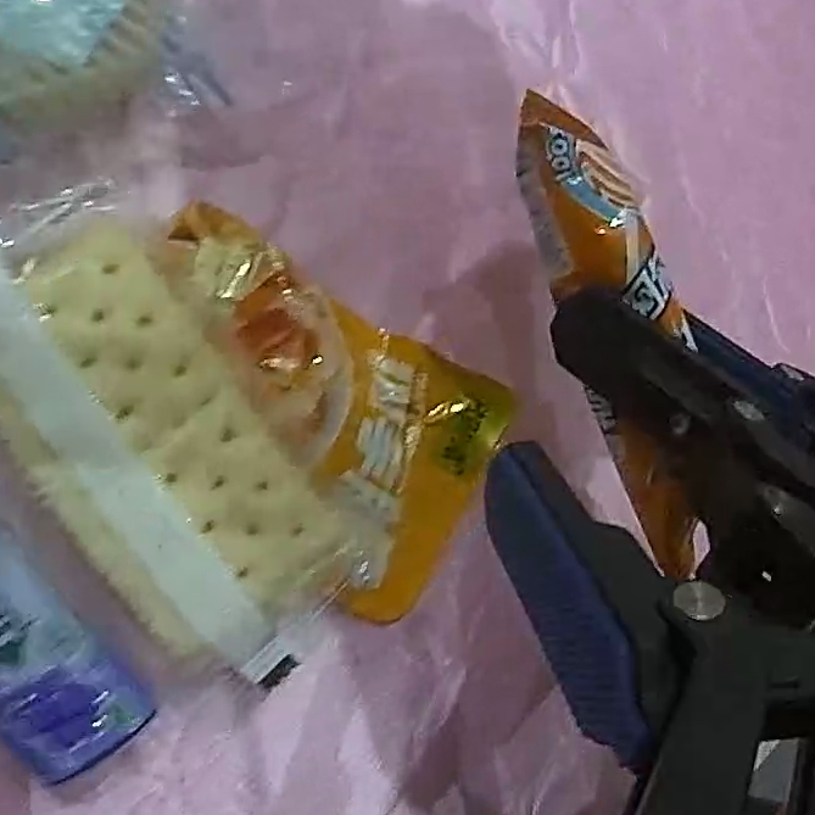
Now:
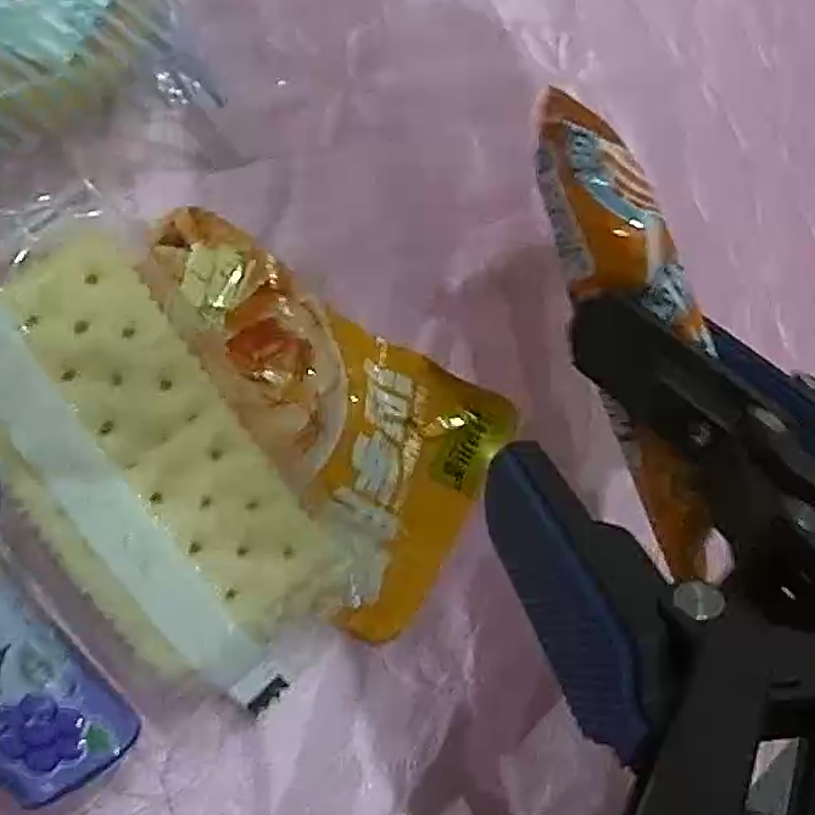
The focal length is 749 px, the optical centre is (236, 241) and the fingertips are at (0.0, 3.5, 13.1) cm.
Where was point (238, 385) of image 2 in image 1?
[249, 372]
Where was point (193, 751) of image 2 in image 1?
[206, 728]
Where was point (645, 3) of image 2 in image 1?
[636, 4]
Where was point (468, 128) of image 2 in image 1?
[463, 126]
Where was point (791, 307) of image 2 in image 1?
[781, 300]
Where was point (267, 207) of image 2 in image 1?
[273, 202]
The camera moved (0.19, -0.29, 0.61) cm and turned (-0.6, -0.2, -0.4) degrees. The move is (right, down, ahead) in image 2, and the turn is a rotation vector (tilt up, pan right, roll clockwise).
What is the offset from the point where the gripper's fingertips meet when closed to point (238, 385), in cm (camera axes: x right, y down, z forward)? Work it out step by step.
In image 1: (249, 372)
Lens distortion: small
Without the rotation = (249, 372) rotated by (0.6, 0.2, 0.4) degrees = (251, 364)
Shift in y = 364 − 385 = -21 px
Pixels from centre = 364 − 241 = 123 px
Depth = (focal length × move down − pixels from centre × move ahead) / shift = (749 × (-0.29) − 123 × 0.61) / (-21) = (-217.21 − 75.03) / (-21) = -292.24 / (-21) = 13.9 cm
Right of the camera = (x − centre x) × depth / focal length = (238 − 236) × 13.9 / 749 = 0.0 cm
Down from the camera = (y − centre y) × depth / focal length = (385 − 241) × 13.9 / 749 = 2.7 cm
From the fingertips = (right, down, depth) − fingertips = (0.0, 2.7, 13.9) − (0.0, 3.5, 13.1) = (0.0, -0.8, 0.8) cm
Between the fingers? maybe
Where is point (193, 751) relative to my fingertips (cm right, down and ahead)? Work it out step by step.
In image 1: (206, 728)
Lens distortion: too large to triangulate
Estimated depth ≈ 11.4 cm
Right of the camera ≈ -0.8 cm
Down from the camera ≈ 9.3 cm
From the fingertips = (right, down, depth) − fingertips = (-0.8, 9.3, 11.4) − (0.0, 3.5, 13.1) = (-0.8, 5.8, -1.7) cm
Between the fingers? no
